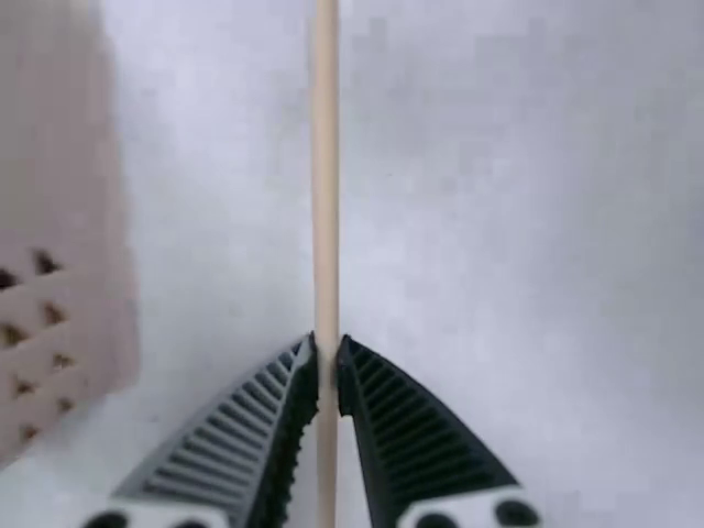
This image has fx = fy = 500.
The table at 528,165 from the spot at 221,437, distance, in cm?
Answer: 11
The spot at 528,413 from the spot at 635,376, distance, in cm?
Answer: 4
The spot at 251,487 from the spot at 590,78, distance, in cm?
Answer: 13
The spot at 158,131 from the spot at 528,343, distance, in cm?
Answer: 14
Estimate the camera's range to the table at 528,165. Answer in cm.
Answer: 15
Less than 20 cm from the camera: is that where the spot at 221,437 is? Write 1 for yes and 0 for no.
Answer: 1
